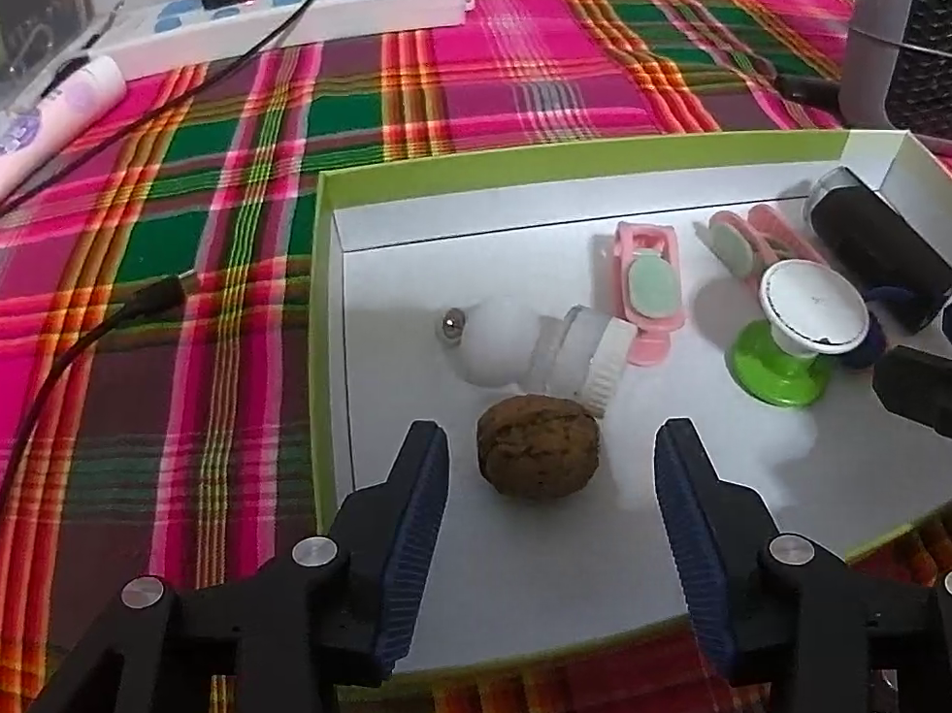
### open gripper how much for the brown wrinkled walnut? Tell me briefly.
Measured across, the brown wrinkled walnut comes to 1.1 inches.

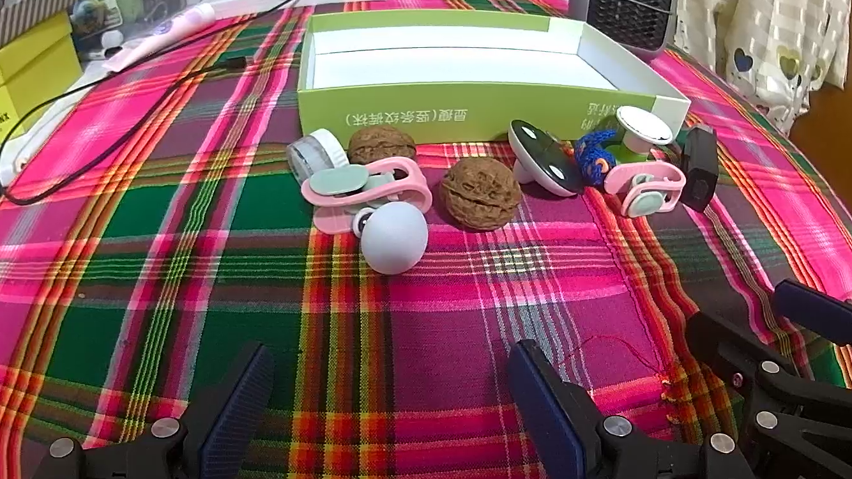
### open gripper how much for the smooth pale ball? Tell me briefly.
Measured across, the smooth pale ball comes to 1.0 inches.

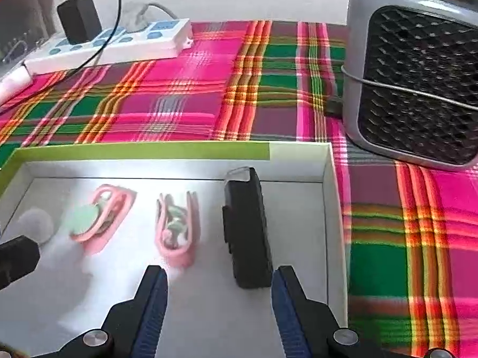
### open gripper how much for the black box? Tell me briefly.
Measured across, the black box comes to 0.9 inches.

